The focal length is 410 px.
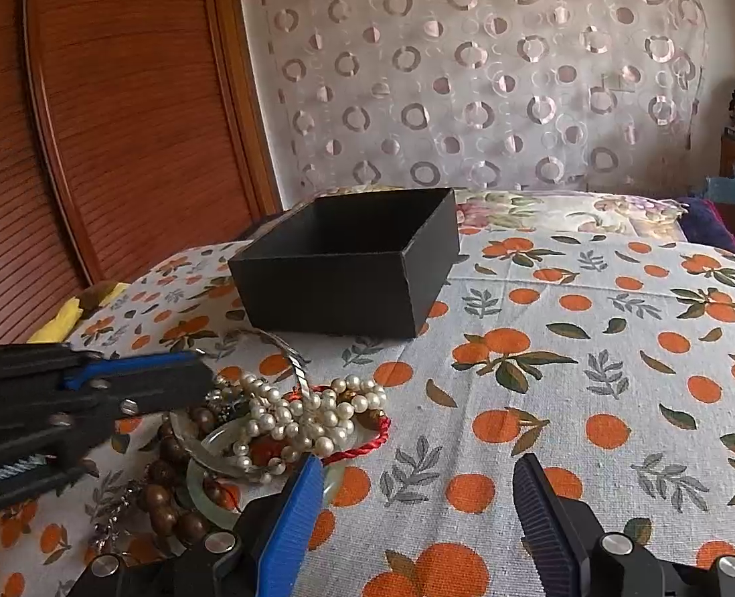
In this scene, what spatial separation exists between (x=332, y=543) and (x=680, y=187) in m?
2.26

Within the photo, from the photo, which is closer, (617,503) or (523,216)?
(617,503)

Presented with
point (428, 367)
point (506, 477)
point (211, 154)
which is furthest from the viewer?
point (211, 154)

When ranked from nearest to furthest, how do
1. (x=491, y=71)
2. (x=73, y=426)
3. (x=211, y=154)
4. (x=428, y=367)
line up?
1. (x=73, y=426)
2. (x=428, y=367)
3. (x=211, y=154)
4. (x=491, y=71)

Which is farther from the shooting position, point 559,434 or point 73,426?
point 559,434

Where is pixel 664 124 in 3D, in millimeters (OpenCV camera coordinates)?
(1384, -923, 1500)

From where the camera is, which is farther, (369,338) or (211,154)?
(211,154)

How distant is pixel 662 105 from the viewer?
1461mm

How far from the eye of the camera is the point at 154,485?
152mm

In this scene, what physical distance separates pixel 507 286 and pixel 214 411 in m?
0.21

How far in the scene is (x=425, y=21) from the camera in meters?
1.72

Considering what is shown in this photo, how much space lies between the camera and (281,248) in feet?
1.05

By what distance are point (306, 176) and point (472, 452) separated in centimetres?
237.9

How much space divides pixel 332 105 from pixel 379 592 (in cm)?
231.5

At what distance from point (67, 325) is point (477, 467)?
0.68 meters

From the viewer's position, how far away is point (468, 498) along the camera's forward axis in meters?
0.14

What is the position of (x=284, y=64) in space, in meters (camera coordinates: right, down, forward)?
(-0.497, -1.337, 2.046)

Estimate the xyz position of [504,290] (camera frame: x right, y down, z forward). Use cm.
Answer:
(9.4, -0.7, 27.5)

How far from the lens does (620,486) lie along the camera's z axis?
128 millimetres

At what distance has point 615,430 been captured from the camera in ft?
0.50

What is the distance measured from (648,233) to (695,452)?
3.402ft

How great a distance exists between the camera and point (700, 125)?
1.41 m

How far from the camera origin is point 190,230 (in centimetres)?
117.1
